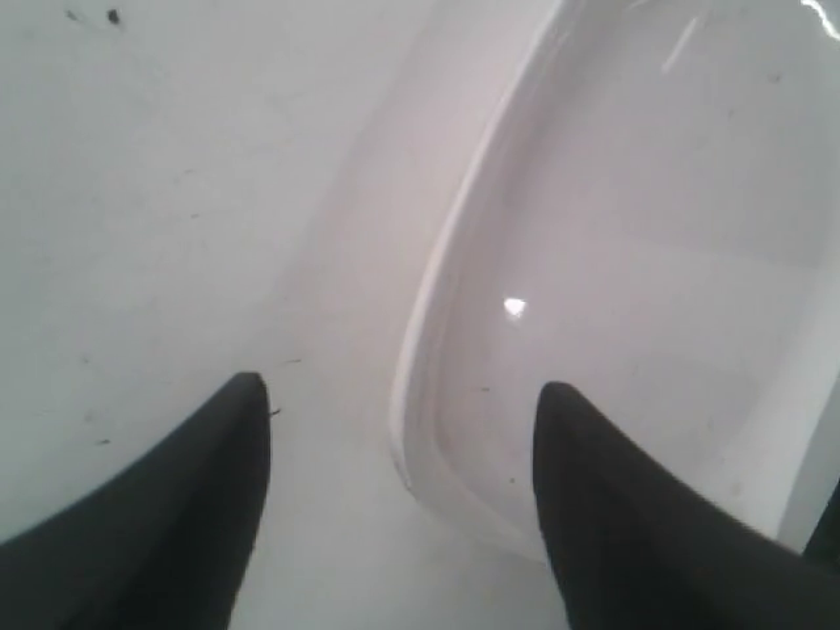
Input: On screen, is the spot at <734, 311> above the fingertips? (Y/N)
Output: Y
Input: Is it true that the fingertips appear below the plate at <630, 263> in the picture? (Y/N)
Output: Y
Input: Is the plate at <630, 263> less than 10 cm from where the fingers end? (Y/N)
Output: N
